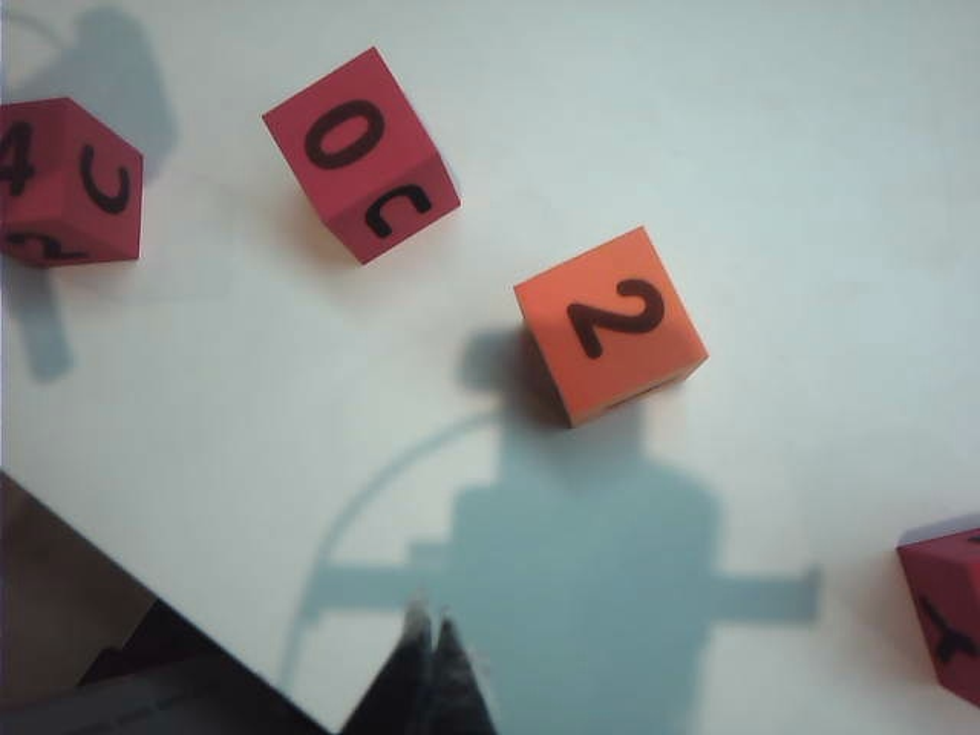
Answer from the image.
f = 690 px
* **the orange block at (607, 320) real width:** 0.050 m
